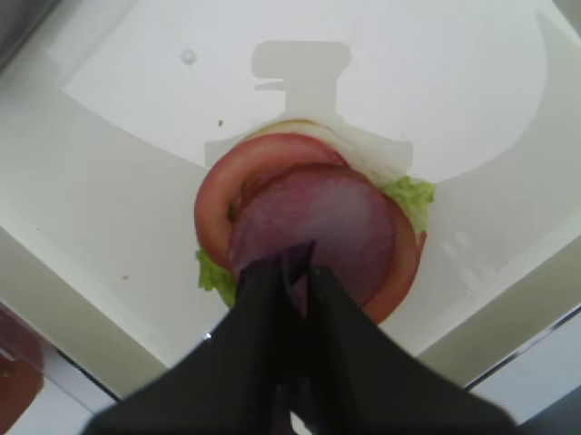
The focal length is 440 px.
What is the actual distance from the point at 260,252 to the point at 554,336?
151 millimetres

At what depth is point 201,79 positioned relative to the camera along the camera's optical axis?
182 mm

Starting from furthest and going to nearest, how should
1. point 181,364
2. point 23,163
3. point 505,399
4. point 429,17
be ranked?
1. point 505,399
2. point 23,163
3. point 429,17
4. point 181,364

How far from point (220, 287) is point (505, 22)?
15.3 cm

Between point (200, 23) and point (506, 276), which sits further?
point (506, 276)

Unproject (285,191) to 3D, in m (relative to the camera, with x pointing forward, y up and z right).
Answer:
(0.155, 0.002, -0.002)

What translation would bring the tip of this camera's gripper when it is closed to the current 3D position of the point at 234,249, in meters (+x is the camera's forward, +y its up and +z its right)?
(0.041, 0.009, -0.022)

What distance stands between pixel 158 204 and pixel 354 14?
114 millimetres

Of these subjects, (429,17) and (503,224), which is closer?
(429,17)

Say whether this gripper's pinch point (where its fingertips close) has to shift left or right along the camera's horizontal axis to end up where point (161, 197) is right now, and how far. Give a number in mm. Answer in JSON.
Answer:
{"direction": "left", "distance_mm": 59}

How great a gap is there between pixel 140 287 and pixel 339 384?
166 mm

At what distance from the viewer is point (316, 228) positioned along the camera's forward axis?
159 mm

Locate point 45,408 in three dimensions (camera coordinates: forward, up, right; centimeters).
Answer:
(23.4, -11.1, -12.9)

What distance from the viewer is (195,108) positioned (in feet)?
0.609

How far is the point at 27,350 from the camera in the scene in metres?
0.191

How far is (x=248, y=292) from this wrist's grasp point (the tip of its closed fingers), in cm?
2.5

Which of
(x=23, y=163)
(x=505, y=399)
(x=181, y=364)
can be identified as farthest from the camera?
(x=505, y=399)

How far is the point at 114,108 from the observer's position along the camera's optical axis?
187 millimetres

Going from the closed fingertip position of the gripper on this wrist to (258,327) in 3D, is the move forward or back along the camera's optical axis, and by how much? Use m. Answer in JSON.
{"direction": "back", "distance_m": 0.036}

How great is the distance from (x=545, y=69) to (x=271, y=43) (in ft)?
0.355

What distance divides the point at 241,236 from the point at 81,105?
91 mm

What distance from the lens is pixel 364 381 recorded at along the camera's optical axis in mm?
65

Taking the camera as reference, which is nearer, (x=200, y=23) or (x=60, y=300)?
(x=200, y=23)

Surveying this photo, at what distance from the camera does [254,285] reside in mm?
103

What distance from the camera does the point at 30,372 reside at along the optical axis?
0.663 ft

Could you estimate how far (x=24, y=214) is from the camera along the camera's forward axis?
0.202 m

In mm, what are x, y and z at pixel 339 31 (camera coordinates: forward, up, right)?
(175, 65, 19)
